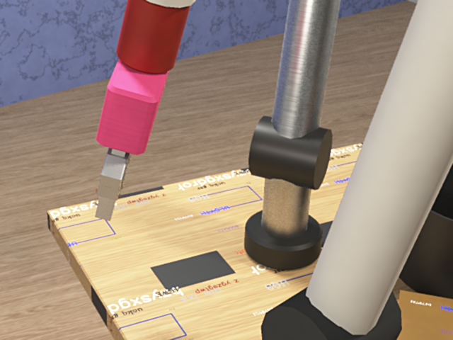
- Quick one: depth of the spot at (46, 76) (cm)? Number only.
= 323
- Quick one: depth of the spot at (233, 244) (cm)? Number only.
= 110
- Quick one: depth of the spot at (395, 102) (cm)? Number only.
= 55
- Quick one: depth of the spot at (451, 71) (cm)? Number only.
= 52
- Quick one: depth of the spot at (425, 332) (cm)? Number only.
= 91
